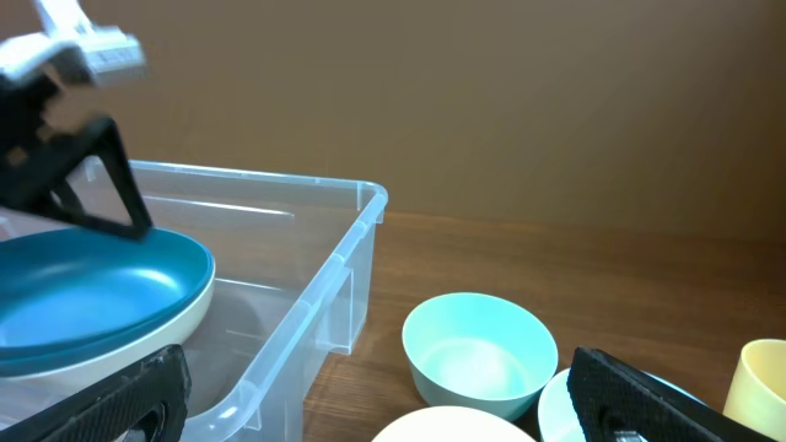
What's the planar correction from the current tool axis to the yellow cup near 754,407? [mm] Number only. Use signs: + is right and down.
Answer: 216, 127
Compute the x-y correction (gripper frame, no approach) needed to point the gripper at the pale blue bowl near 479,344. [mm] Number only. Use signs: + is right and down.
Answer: 81, 184
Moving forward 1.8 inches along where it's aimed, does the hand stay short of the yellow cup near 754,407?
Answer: yes
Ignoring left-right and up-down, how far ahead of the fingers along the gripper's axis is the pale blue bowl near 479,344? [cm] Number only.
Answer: 21.3
